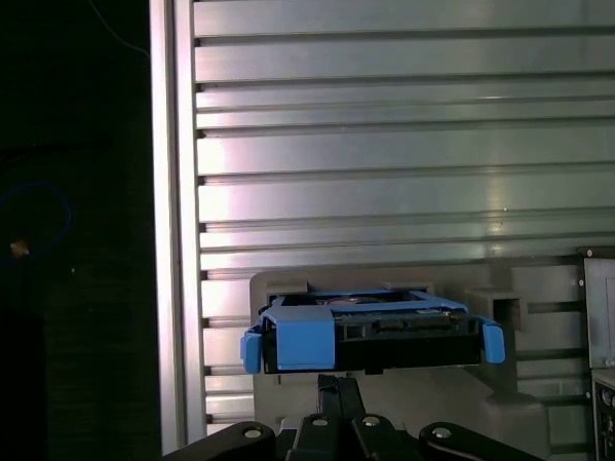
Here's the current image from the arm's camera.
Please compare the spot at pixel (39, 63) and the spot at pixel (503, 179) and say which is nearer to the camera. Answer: spot at pixel (503, 179)
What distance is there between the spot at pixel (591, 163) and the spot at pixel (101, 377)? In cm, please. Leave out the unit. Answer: 122.4
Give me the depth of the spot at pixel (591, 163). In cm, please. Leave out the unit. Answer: 34.5
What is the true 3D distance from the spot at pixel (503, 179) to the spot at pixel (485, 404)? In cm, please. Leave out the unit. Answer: 20.8
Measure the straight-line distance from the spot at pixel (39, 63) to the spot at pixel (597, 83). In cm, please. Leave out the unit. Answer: 135.7
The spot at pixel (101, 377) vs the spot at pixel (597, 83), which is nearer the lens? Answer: spot at pixel (597, 83)
